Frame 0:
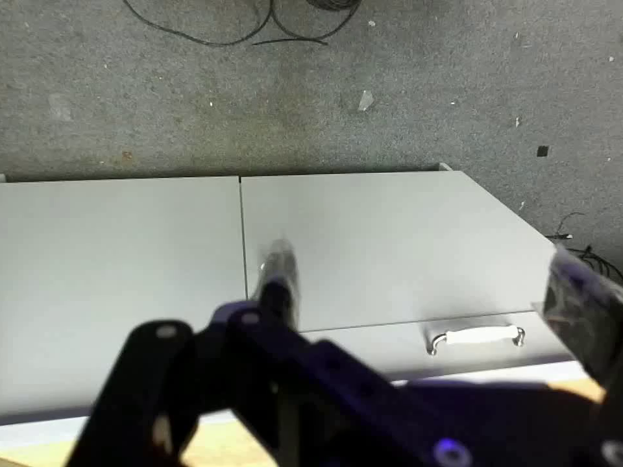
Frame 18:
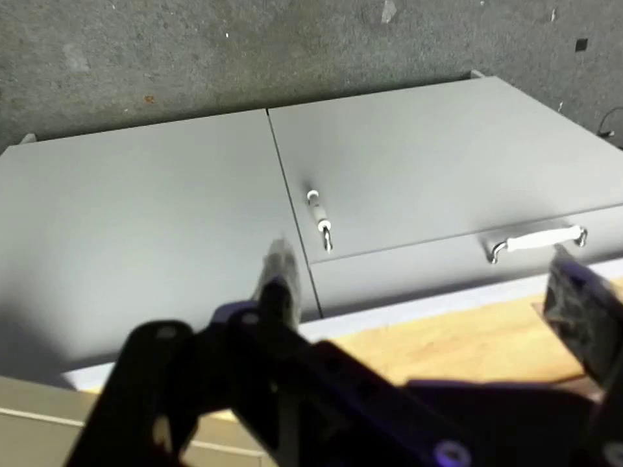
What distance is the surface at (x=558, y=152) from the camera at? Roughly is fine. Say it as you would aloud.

Seventy-nine centimetres

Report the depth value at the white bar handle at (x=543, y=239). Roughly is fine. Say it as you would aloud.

Fifty-nine centimetres

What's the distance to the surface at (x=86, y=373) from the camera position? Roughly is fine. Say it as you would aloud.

Fifty-two centimetres

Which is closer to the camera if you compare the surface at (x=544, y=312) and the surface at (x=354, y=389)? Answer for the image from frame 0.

The surface at (x=354, y=389)

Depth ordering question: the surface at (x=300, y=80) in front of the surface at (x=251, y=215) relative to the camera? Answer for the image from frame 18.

No

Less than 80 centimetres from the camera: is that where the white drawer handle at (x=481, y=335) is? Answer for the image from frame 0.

Yes

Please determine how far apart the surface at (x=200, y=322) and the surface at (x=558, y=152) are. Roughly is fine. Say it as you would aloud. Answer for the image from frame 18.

Sixty-four centimetres

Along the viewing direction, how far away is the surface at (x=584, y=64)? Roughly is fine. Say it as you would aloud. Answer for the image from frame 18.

One hundred twenty-five centimetres

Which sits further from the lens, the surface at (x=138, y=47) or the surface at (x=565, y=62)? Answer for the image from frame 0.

The surface at (x=565, y=62)

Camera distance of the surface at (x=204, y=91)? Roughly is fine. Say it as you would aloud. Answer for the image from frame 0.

One hundred nine centimetres

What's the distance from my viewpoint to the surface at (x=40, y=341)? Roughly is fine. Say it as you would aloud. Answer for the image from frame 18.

Fifty-six centimetres

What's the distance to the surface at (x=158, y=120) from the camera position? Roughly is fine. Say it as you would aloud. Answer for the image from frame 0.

One hundred eleven centimetres

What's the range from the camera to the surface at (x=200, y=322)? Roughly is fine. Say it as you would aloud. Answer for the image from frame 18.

Fifty-six centimetres

